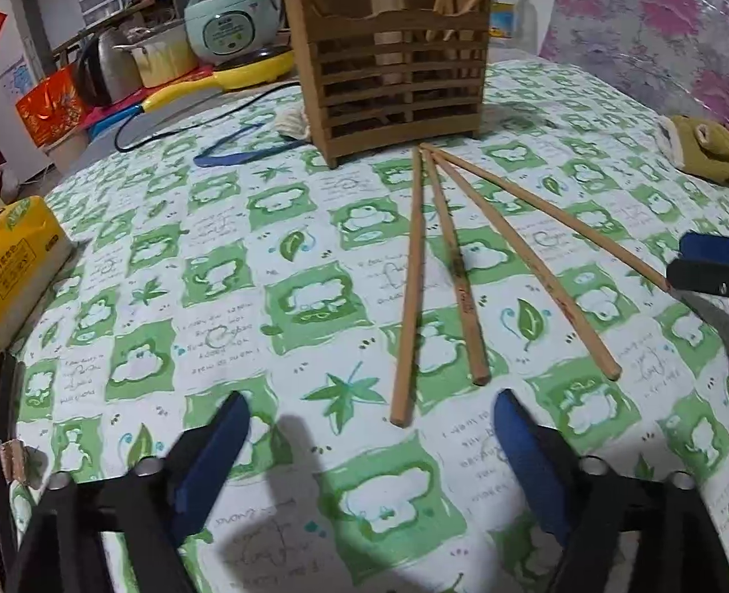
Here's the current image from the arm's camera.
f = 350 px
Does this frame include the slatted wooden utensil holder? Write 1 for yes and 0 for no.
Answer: 1
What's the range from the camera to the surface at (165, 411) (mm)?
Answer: 135 millimetres.
